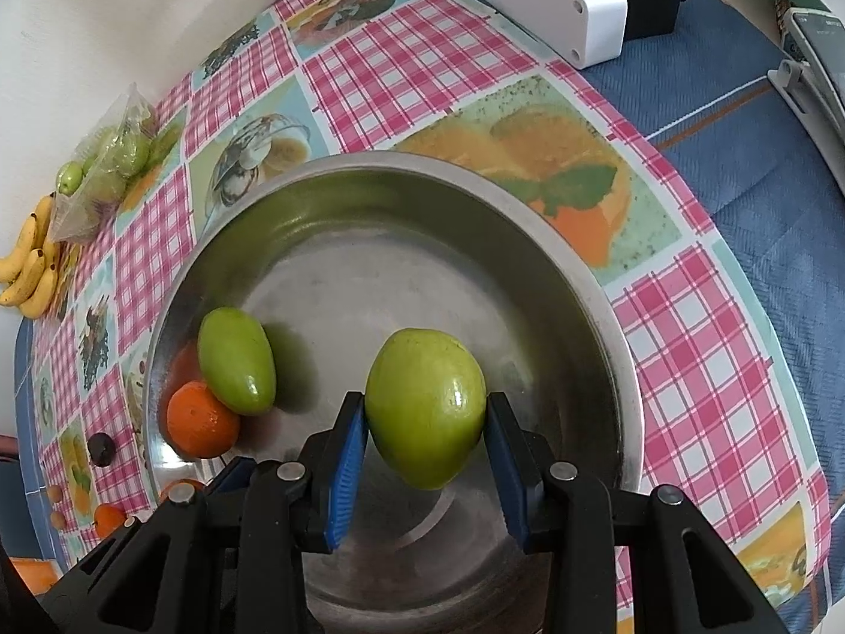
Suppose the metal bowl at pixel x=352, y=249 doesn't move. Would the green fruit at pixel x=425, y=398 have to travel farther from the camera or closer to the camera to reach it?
Farther.
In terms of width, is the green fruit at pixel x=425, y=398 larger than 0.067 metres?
No.
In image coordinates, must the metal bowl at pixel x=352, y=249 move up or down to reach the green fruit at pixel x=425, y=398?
Down.
